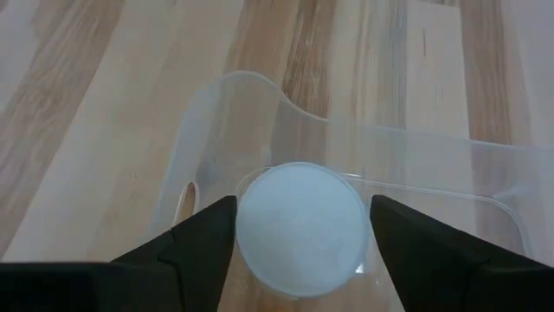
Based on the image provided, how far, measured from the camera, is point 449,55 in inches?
8.28

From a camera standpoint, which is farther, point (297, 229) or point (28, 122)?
point (28, 122)

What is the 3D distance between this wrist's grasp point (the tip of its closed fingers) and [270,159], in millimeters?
70

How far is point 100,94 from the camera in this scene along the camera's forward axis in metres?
0.187

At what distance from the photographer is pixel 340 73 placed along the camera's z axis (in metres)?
0.201

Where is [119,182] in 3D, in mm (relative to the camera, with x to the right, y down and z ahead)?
(-95, 15, 167)

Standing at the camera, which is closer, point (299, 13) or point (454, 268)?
point (454, 268)

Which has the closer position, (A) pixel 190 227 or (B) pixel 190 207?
(A) pixel 190 227

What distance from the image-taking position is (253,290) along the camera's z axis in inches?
5.86

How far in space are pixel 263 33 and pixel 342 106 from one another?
0.082 m

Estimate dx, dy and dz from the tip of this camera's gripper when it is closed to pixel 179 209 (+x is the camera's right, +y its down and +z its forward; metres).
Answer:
(-0.067, 0.012, 0.054)

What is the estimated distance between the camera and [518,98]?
7.84 inches

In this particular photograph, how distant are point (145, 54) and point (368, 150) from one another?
6.64 inches

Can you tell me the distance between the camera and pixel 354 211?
0.096 m

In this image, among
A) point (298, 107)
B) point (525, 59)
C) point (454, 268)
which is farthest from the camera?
point (525, 59)

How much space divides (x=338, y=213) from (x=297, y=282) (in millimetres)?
26

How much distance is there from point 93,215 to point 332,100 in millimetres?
164

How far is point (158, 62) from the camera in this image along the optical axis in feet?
0.648

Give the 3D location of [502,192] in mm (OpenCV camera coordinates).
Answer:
(141, 22, 174)

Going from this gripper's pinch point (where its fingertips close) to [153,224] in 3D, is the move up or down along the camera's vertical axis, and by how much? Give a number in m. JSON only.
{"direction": "down", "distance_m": 0.020}

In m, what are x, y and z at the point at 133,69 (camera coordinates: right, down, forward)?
(-0.100, -0.061, 0.195)

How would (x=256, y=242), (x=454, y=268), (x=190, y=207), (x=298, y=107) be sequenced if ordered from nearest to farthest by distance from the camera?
(x=454, y=268)
(x=256, y=242)
(x=190, y=207)
(x=298, y=107)

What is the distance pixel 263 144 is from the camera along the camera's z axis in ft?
0.587

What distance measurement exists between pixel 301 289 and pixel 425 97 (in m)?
0.166

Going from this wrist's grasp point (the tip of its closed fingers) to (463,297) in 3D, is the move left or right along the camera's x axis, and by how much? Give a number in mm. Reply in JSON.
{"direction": "right", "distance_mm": 29}

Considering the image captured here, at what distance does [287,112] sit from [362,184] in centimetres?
6.7

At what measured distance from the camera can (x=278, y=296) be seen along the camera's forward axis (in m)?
0.148
